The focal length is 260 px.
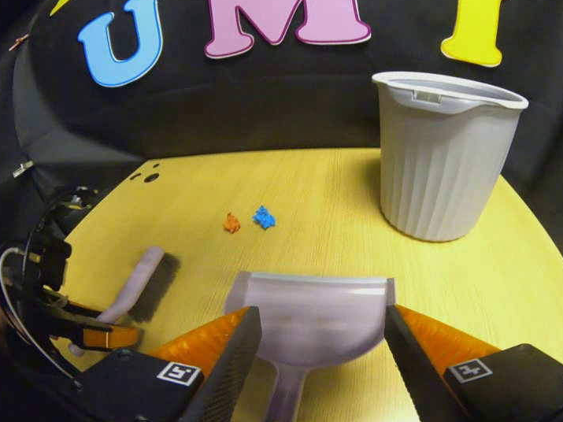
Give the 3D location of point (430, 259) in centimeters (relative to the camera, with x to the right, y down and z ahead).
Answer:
(20.7, 8.0, 30.5)

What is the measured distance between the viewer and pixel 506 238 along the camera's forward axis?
0.926 ft

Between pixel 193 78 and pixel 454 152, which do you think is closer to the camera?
pixel 454 152

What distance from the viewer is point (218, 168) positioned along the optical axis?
65.2 centimetres

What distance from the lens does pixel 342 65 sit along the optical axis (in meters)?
0.432

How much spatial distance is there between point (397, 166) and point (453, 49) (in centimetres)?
36.3

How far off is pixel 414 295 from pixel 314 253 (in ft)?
0.521

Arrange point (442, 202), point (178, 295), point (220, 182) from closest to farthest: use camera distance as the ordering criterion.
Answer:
point (442, 202) → point (178, 295) → point (220, 182)

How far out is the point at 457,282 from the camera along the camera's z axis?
26.2 centimetres

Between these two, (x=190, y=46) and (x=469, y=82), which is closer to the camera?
(x=469, y=82)

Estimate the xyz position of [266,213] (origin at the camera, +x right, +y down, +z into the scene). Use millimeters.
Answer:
(-26, 5, 432)

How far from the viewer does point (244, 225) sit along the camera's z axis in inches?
17.70

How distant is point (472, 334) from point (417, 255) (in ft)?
0.506

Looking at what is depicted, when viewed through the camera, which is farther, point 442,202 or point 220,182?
point 220,182

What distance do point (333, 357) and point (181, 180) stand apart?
58.9 cm

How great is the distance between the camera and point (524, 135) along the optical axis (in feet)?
1.265

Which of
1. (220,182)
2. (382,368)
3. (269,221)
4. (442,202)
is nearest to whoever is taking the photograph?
(382,368)

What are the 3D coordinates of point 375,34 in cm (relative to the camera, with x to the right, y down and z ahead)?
(16.8, -39.4, 35.3)

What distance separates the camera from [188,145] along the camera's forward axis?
0.702 m

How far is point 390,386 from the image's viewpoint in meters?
0.183

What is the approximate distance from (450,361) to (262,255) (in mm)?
330

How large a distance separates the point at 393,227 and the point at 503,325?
24.5cm

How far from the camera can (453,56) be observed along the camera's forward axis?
1.096 ft
